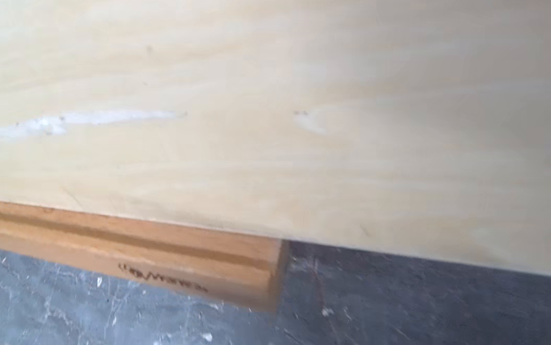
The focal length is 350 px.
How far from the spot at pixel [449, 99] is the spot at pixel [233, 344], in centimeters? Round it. around 15 centimeters
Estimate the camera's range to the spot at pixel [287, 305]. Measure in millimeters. around 181 millimeters
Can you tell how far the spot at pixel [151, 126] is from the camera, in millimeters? around 99 millimeters
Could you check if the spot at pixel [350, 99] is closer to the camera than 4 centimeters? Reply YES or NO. NO
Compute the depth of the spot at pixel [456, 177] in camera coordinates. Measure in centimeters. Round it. around 9 centimeters
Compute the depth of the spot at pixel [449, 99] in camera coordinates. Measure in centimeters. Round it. around 8 centimeters
